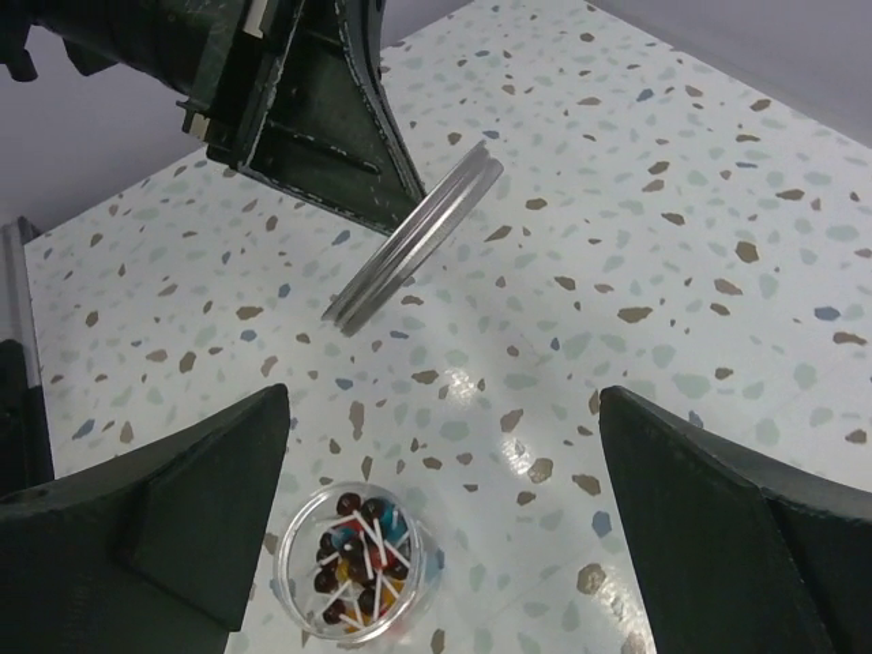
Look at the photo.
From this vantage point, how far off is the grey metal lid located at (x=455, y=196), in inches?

5.9 in

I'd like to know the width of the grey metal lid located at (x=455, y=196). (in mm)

11 mm

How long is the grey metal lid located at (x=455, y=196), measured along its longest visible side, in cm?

7.0 cm

